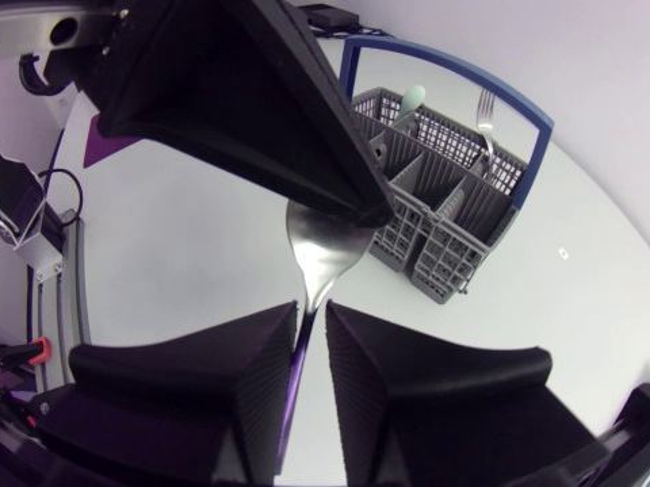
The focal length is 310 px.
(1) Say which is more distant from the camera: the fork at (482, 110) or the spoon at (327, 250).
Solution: fork
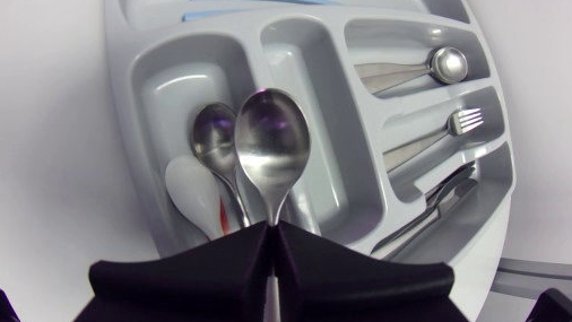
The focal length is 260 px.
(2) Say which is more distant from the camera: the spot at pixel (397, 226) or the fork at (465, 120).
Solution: fork at (465, 120)
